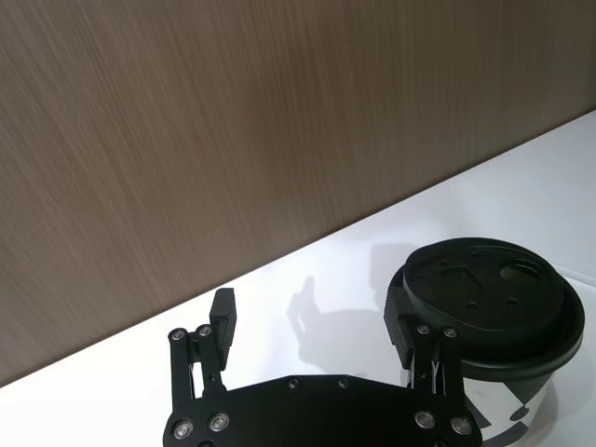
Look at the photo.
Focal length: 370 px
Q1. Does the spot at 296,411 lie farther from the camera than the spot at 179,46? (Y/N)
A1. N

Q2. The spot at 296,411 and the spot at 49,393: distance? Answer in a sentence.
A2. The distance separating the spot at 296,411 and the spot at 49,393 is roughly 12.7 in.

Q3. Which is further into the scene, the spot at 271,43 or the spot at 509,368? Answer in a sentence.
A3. When the spot at 271,43 and the spot at 509,368 are compared by camera distance, the farther is the spot at 271,43.

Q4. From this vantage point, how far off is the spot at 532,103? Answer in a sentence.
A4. Seen from the camera, the spot at 532,103 lies at a depth of 20.7 in.

